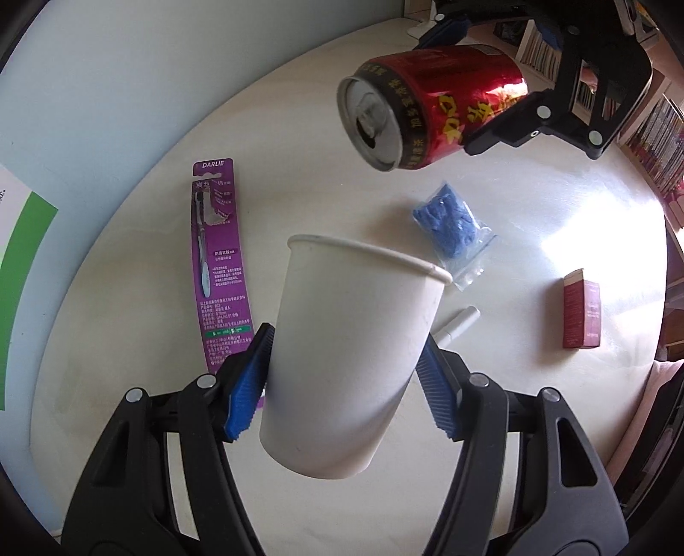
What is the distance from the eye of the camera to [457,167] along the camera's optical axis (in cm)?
21.9

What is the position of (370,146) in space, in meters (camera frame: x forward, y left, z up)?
(0.116, -0.013, 0.058)

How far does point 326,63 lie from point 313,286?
1.169ft

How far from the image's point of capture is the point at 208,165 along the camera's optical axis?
0.217m

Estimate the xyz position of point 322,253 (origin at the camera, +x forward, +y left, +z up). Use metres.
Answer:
(0.075, 0.006, 0.004)

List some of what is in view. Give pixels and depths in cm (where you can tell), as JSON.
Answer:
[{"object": "purple Darlie toothbrush pack", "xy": [218, 265], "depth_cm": 19.0}, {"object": "dark red box", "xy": [581, 312]}, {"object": "clear bag", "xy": [452, 231]}, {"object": "round white table", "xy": [128, 273], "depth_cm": 20.7}, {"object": "white paper cup", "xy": [351, 355], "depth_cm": 7.0}, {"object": "small white tube", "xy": [457, 324], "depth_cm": 17.6}]

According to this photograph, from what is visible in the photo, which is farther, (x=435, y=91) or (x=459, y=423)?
(x=435, y=91)

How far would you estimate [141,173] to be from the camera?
9.65 inches

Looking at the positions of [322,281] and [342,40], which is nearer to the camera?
[322,281]

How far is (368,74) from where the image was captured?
0.294 feet

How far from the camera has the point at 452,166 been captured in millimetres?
220

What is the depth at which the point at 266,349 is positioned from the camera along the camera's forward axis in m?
0.094

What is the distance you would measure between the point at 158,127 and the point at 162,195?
0.094 meters

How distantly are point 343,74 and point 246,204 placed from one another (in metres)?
0.218

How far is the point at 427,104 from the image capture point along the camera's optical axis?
0.088 metres

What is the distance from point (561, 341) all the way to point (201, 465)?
0.256m

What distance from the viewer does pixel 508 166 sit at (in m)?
0.219

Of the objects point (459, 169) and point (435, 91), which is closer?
point (435, 91)
